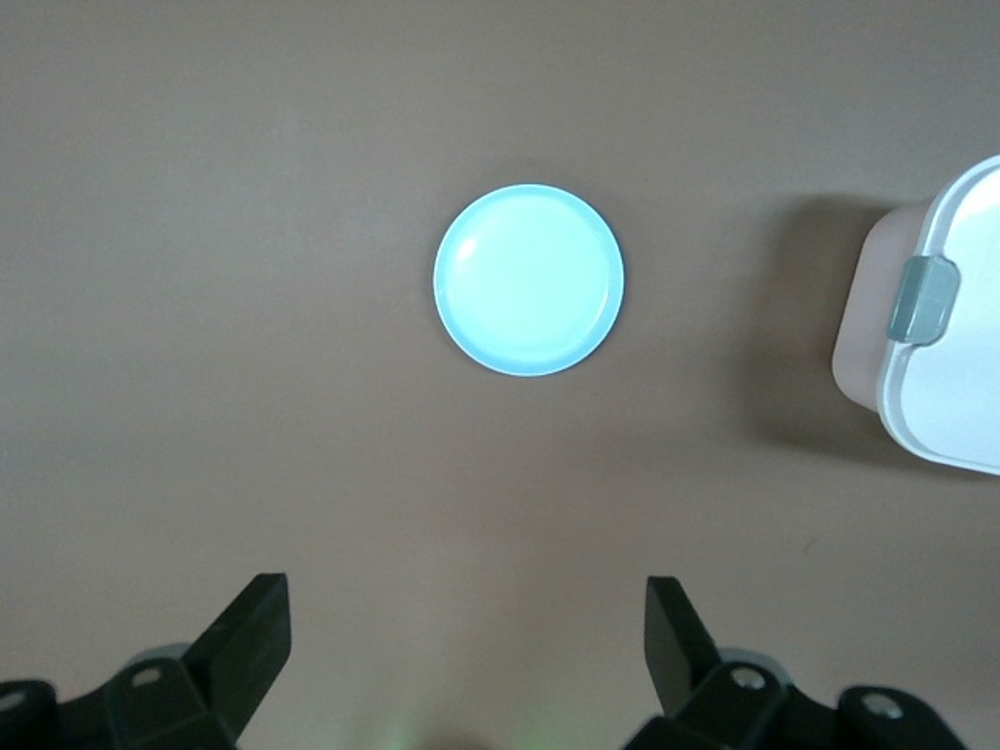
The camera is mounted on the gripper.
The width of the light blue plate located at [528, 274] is 18 cm.
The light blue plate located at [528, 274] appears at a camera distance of 60 cm.
